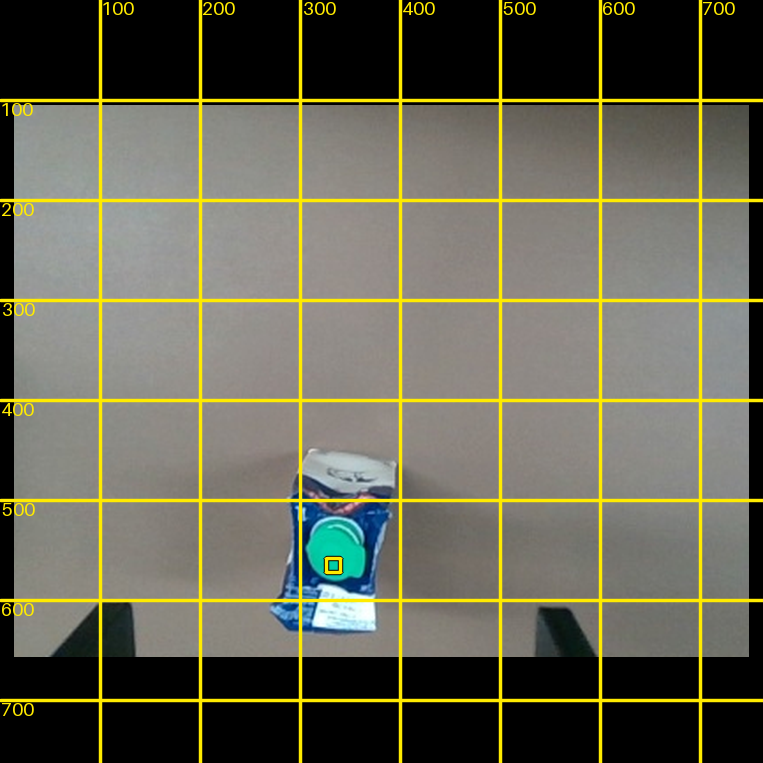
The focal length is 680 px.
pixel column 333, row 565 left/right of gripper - Left.
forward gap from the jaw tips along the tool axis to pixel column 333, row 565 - 8.9 inches.
